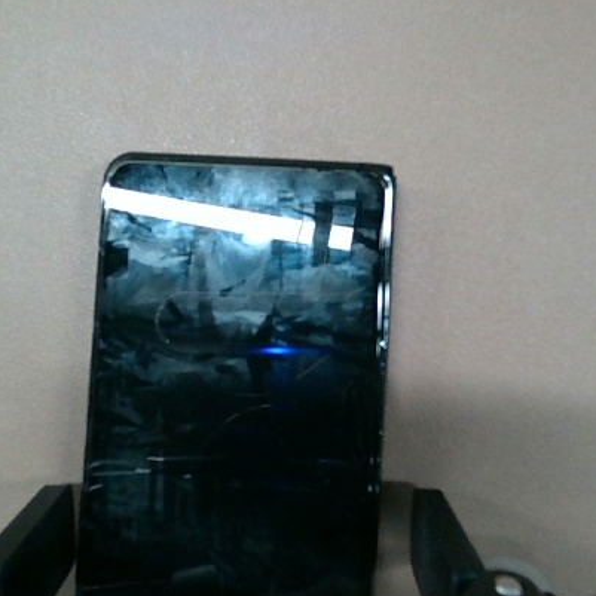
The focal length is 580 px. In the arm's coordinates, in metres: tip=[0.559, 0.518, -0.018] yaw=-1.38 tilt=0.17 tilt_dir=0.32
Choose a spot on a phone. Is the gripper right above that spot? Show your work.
Phone: at (228, 529)
Where the gripper would land: (248, 503)
Gap right in the image: about -0.003 m
Gap up in the image: about 0.003 m
Image right, in the arm's axes = (cos(yaw), sin(yaw)) = (cos(-1.38), sin(-1.38)) = (0.190, -0.982)
Image up, in the arm's axes = (-sin(yaw), cos(yaw)) = (0.982, 0.190)
Move = gap right * image right + gap up * image up = -0.003 * (0.190, -0.982) + 0.003 * (0.982, 0.190) = (0.002, 0.004) m
Goal = tip + move = (0.559, 0.518) + (0.002, 0.004) = (0.561, 0.522) m
Length of the move = sqrt(0.002^2 + 0.004^2) = 0.004 m
Lined up (within 0.02 m)? 0.004 < 0.02, so yes
